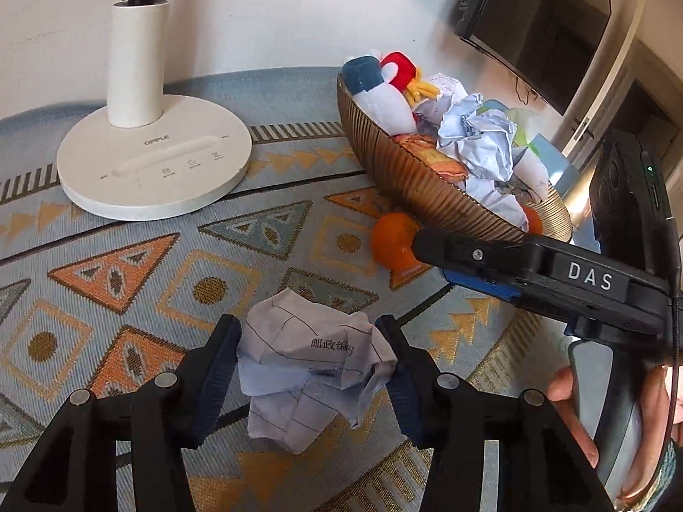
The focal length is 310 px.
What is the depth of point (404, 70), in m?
0.227
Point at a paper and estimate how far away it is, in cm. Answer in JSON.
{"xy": [312, 362], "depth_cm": 10.0}
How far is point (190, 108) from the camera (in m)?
0.243
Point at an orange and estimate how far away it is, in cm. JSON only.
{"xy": [395, 230], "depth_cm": 19.1}
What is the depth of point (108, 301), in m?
0.135
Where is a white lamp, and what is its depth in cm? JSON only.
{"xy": [152, 156], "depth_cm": 19.1}
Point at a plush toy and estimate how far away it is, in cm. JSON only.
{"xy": [381, 101], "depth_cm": 22.8}
